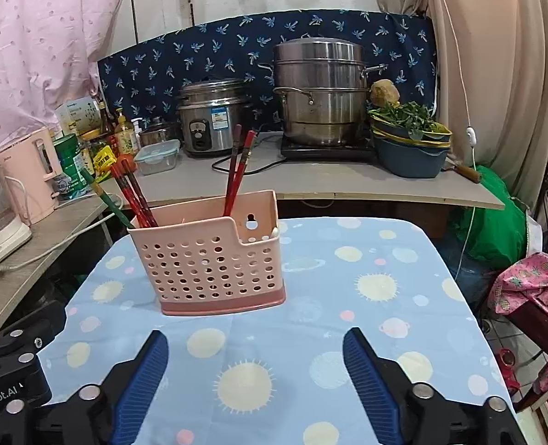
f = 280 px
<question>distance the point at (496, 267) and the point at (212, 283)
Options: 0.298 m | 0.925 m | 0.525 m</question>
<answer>0.925 m</answer>
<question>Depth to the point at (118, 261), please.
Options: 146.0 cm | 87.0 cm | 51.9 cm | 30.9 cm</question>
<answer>51.9 cm</answer>
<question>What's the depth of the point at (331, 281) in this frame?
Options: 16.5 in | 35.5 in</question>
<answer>16.5 in</answer>
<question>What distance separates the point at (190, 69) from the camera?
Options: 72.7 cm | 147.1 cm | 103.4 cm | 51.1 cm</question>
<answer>103.4 cm</answer>
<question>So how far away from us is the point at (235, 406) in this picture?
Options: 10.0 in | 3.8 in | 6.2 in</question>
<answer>10.0 in</answer>
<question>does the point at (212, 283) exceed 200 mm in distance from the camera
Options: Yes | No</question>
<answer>Yes</answer>
